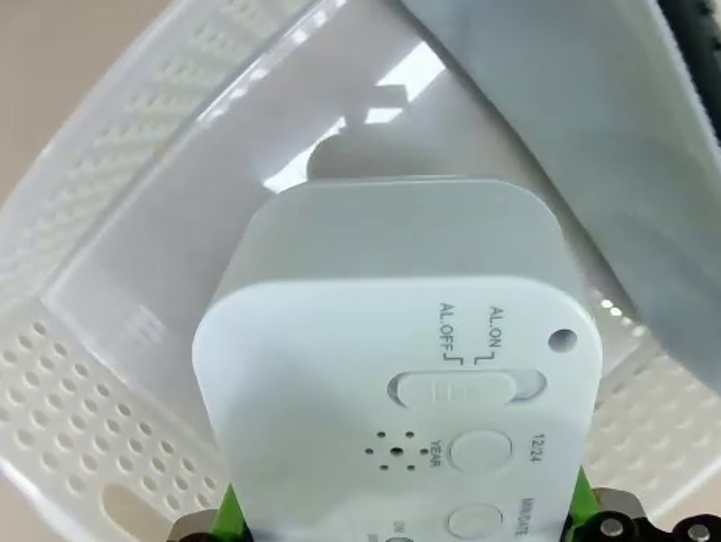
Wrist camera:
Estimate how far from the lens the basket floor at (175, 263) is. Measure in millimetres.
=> 212
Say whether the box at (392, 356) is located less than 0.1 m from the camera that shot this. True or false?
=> True.
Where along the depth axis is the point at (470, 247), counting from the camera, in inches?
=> 3.4
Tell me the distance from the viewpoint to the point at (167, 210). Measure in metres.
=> 0.206
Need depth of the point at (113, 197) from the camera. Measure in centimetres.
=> 19.7
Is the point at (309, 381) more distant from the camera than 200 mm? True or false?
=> False.
